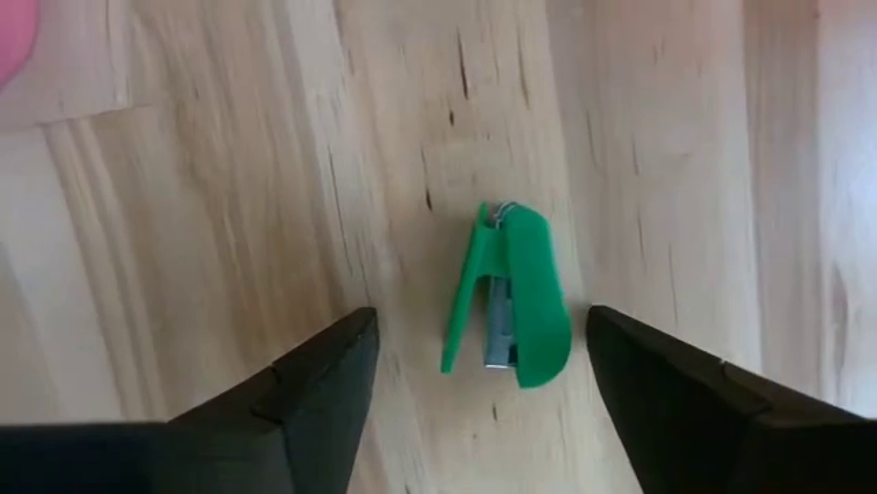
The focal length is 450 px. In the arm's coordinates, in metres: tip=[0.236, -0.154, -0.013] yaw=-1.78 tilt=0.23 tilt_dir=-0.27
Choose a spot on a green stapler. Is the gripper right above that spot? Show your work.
Green stapler: pixel (511, 294)
Where the gripper would land: (490, 323)
Gap right in the picture ≈ 0.003 m
Gap up in the picture ≈ 0.009 m
Picture right, in the arm's axes = (cos(yaw), sin(yaw)) = (cos(-1.78), sin(-1.78)) = (-0.208, -0.978)
Picture up, in the arm's axes = (-sin(yaw), cos(yaw)) = (0.978, -0.208)
Move = gap right × picture right + gap up × picture up = 0.003 × (-0.208, -0.978) + 0.009 × (0.978, -0.208) = (0.008, -0.005) m
New position = tip + move = (0.236, -0.154) + (0.008, -0.005) = (0.244, -0.159) m
Distance to move = √(0.008² + (-0.005)²) = 0.009 m
Lined up (within 0.02 m)? 0.009 < 0.02, so yes
